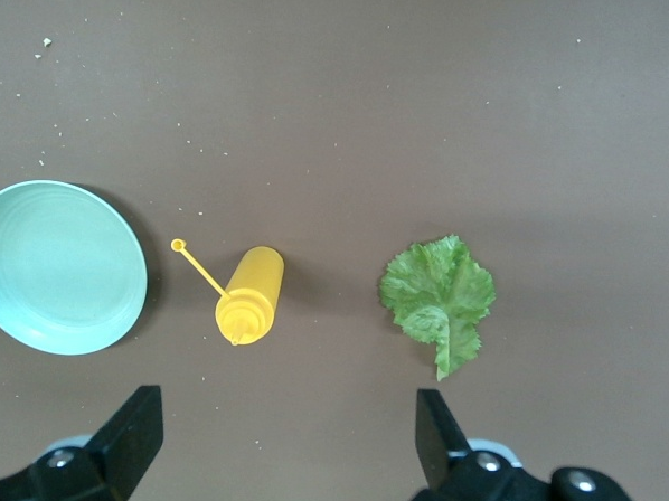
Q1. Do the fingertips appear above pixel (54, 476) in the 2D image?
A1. Yes.

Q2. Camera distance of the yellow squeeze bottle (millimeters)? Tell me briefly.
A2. Depth: 336 millimetres.

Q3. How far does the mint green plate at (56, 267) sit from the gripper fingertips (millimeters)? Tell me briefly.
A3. approx 438 millimetres

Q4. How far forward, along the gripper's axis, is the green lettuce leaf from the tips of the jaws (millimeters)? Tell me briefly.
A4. Looks like 314 millimetres.

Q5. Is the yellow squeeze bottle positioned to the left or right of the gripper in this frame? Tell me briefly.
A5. From what I can see, left.

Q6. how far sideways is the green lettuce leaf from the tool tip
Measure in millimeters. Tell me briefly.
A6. Looks like 142 millimetres to the right.

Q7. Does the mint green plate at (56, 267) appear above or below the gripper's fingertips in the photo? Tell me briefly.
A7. In the photo, the mint green plate at (56, 267) is above the gripper's fingertips.

